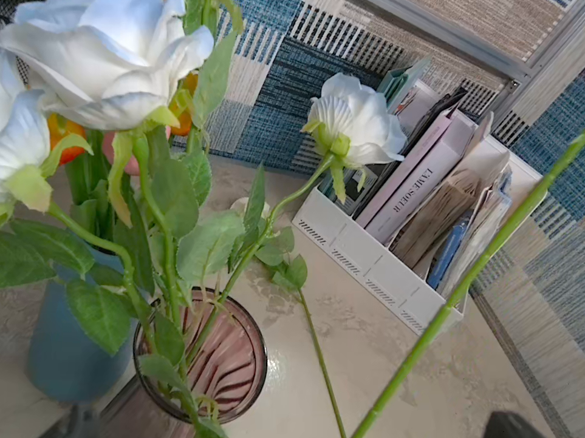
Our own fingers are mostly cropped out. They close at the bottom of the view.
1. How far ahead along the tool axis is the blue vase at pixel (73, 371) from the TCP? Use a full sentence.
The blue vase at pixel (73, 371) lies ahead of the gripper tips, along the gripper axis, by 20.7 cm.
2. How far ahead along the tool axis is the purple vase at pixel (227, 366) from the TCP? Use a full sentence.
The purple vase at pixel (227, 366) lies ahead of the gripper tips, along the gripper axis, by 16.9 cm.
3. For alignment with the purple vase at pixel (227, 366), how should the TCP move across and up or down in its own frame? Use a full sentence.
The alignment correction needed for the purple vase at pixel (227, 366) in gripper coordinates is 5.4 cm left and 16.6 cm down.
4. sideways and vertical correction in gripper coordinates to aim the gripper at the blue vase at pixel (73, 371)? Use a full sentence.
The in-plane displacement from the gripper axis to the blue vase at pixel (73, 371) amounts to 20.4 cm left and 21.4 cm down.
